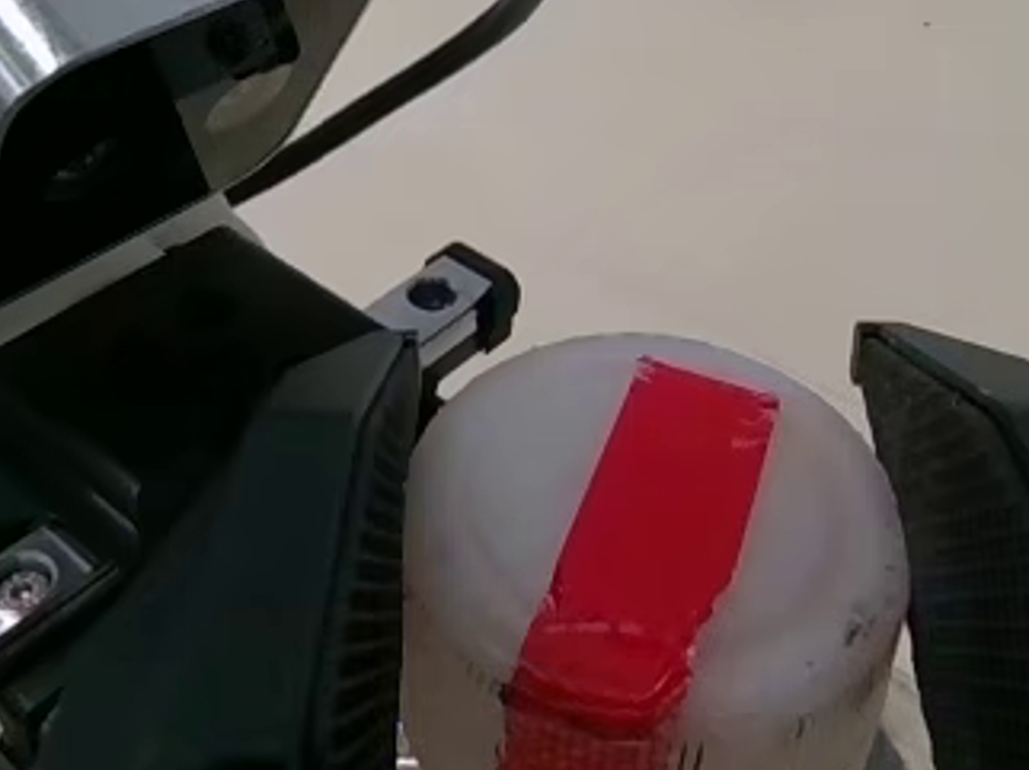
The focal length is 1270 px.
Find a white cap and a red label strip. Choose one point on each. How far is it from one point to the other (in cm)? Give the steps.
White cap: pixel (650, 669), depth ≈ 7.9 cm
Red label strip: pixel (650, 547), depth ≈ 8.6 cm
Offset in the image plane ≈ 0.6 cm
Depth offset = 8.6 - 7.9 = 0.7 cm
Distance = √(offset in the image plane² + depth offset²) = √(0.6² + 0.7²) = 0.9 cm
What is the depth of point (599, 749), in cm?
7.9
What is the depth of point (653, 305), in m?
0.392
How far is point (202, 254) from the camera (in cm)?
15.8
